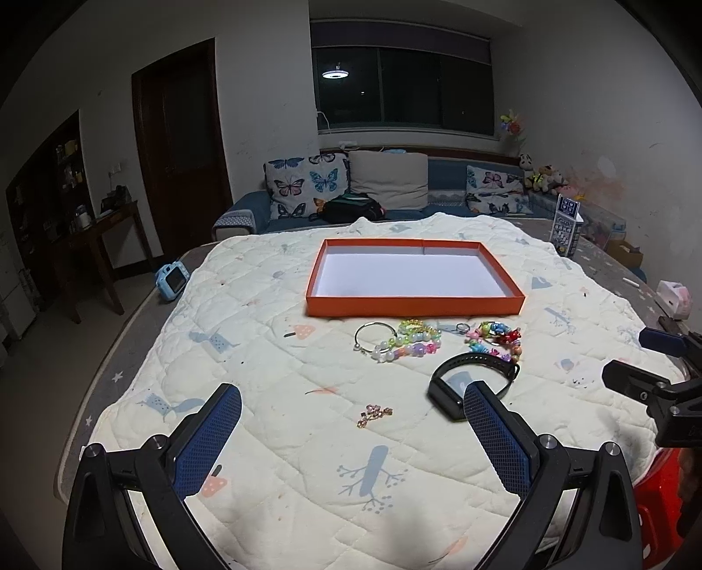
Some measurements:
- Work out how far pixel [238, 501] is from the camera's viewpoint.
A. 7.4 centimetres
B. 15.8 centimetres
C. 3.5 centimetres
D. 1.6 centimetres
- B.
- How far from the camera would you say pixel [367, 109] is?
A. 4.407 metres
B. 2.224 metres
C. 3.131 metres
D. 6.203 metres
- B.
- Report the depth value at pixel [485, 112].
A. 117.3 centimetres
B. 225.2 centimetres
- B.
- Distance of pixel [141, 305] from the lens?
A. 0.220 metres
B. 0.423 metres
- B.
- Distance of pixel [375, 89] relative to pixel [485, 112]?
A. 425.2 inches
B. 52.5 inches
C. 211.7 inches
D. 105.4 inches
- B.
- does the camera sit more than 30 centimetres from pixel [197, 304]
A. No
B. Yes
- B.
